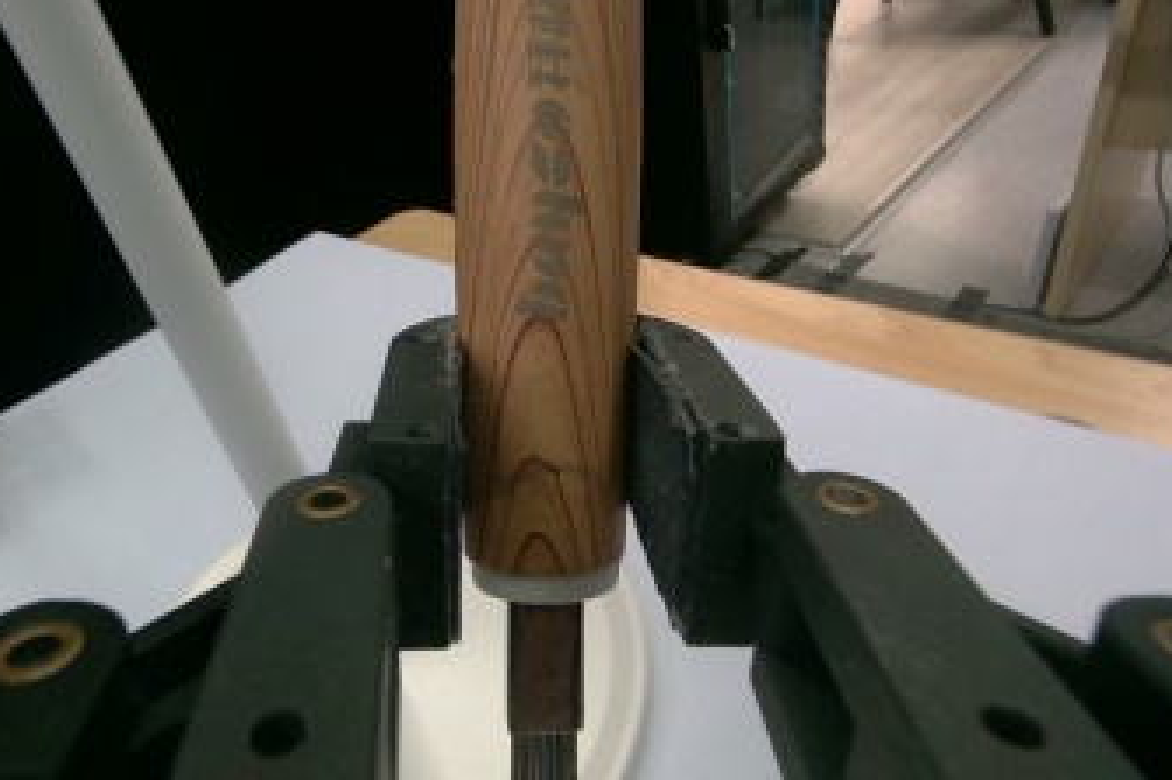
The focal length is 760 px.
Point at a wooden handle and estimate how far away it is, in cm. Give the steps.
Position in the image: (547, 19)
Opposite edges: (460, 271), (634, 271)
Size in the image = 634 - 460 = 174 px
Real size: about 2.2 cm
Depth = focal length * real size / size in the image = 760 * 2.2 / 174 = 9.6 cm
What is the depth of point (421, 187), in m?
1.57
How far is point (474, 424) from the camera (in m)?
0.10
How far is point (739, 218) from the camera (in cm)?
181.9
